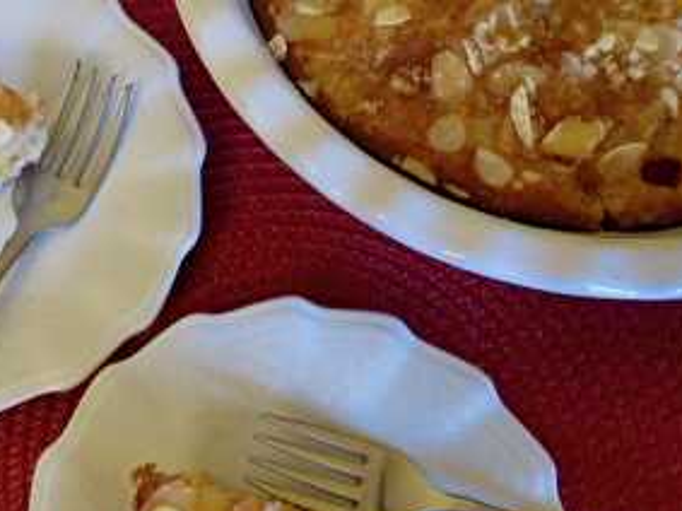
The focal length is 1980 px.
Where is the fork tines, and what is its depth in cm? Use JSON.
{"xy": [87, 126], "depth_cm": 65.4}
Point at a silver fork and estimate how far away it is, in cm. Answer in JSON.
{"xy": [410, 497], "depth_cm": 59.0}
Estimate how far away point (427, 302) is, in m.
0.62
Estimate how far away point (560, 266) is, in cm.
56.1
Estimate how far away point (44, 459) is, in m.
0.60
